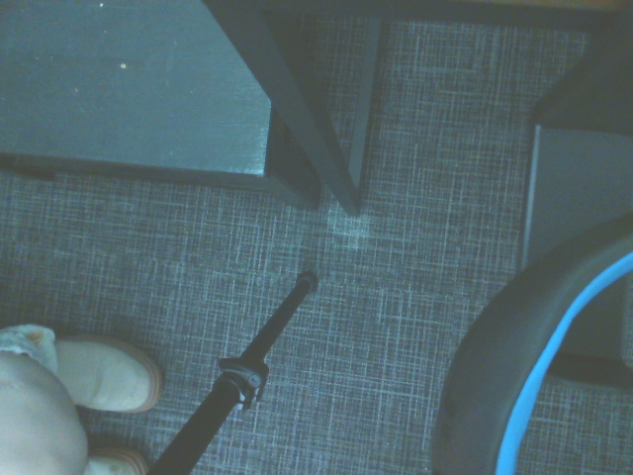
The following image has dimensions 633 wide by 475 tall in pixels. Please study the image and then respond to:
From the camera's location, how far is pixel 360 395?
87.8 cm

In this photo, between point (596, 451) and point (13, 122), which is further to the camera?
point (596, 451)

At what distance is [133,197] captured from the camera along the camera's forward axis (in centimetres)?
92.6

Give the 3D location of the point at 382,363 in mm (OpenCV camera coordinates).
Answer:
(94, 193, 879)

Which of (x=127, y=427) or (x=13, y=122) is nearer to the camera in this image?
(x=13, y=122)

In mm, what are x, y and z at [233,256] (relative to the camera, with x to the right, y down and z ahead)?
(-127, 37, 906)

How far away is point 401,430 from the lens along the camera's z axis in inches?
34.26

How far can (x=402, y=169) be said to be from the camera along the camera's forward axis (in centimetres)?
90.5

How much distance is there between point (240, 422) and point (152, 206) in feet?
1.150

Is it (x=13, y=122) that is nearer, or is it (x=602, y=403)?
(x=13, y=122)

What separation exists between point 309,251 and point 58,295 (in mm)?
392

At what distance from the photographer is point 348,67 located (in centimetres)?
92.8

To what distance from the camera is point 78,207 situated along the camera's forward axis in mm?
937

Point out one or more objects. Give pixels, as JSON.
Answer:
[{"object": "black desk leg", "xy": [297, 108]}, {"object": "headphone band", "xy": [530, 372]}]

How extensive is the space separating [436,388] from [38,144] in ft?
2.089

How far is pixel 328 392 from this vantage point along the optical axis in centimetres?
88.1

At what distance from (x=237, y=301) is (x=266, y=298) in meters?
0.044

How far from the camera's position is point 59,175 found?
946mm
